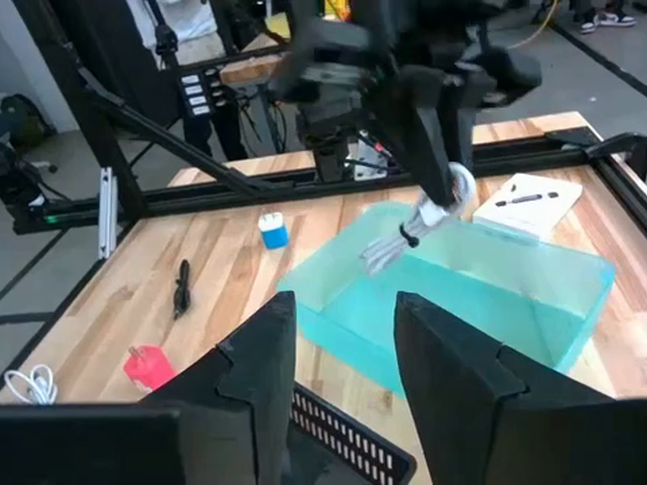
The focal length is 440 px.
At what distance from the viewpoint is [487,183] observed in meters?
0.635

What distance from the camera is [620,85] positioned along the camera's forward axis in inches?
117.45

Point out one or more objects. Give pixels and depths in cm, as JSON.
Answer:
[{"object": "open bin", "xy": [476, 288], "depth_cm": 47.4}]

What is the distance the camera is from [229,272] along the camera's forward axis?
592 millimetres

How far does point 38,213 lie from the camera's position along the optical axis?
0.833 metres

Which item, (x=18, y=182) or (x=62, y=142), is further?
(x=62, y=142)

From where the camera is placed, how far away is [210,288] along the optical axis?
0.572m

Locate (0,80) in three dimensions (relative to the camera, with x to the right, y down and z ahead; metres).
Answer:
(-3.029, -1.523, 3.972)

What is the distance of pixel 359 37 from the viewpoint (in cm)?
23.0

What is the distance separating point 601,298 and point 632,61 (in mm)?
3813

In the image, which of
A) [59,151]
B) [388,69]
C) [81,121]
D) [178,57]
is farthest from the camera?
[59,151]

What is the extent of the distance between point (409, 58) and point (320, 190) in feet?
1.458

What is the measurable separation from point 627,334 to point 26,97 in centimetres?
501.5

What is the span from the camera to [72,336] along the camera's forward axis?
551mm

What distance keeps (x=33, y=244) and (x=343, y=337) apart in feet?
10.337

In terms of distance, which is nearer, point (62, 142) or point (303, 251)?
point (303, 251)

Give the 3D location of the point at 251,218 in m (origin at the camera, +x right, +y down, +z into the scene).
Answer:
(-0.116, -0.038, 0.700)

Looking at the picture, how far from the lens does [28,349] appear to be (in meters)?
0.552
